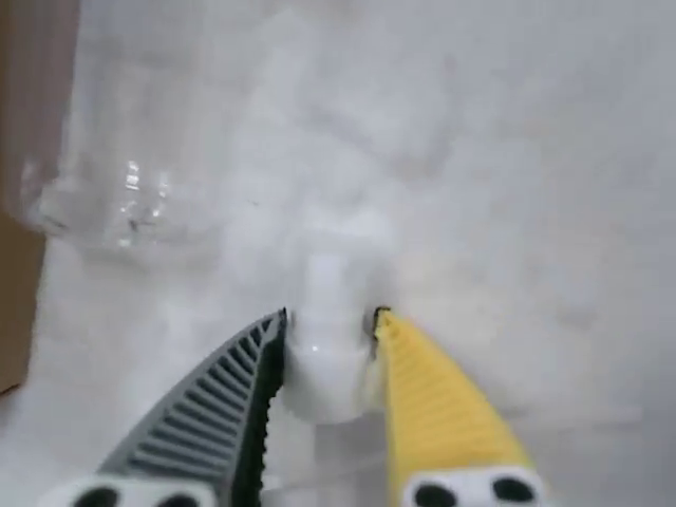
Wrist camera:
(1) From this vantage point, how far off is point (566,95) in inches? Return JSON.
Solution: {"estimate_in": 4.3}
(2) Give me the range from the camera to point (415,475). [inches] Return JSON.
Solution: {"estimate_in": 3.2}
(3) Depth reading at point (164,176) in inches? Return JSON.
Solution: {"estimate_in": 5.5}
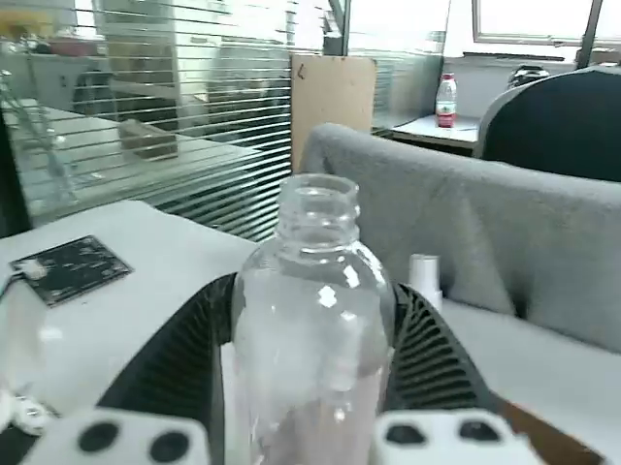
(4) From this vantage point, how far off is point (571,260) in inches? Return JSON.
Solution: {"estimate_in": 17.1}
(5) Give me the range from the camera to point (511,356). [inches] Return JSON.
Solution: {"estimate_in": 18.6}
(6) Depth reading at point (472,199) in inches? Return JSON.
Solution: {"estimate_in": 18.6}
